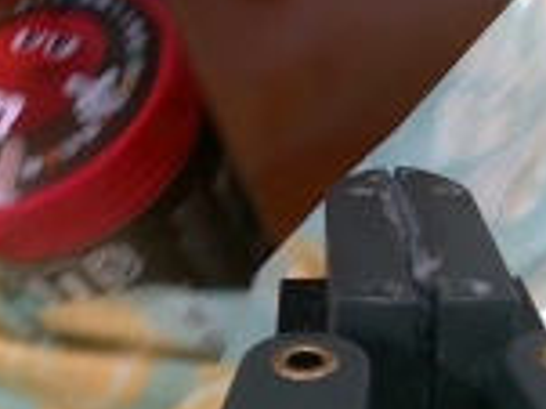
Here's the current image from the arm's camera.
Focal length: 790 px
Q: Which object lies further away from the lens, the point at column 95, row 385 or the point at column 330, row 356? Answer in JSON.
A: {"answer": "point at column 95, row 385"}
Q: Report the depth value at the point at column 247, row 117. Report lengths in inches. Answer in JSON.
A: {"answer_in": 4.9}
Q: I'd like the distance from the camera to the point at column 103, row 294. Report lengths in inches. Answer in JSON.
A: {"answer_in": 6.7}
